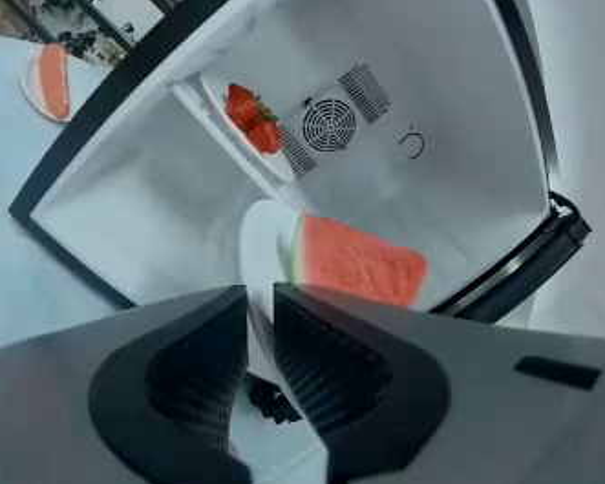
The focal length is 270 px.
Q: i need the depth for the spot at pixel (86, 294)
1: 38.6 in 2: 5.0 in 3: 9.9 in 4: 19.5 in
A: 3: 9.9 in
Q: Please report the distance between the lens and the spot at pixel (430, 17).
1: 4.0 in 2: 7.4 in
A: 2: 7.4 in
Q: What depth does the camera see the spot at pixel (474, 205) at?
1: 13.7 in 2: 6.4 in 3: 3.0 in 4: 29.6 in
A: 1: 13.7 in
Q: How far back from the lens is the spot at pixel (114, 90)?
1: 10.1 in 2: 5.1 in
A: 2: 5.1 in
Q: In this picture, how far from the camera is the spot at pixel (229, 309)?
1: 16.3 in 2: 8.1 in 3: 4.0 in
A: 3: 4.0 in
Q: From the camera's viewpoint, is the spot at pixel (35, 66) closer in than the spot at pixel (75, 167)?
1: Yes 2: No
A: 2: No
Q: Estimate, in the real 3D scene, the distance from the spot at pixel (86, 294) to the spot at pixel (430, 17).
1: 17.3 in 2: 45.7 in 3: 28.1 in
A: 1: 17.3 in
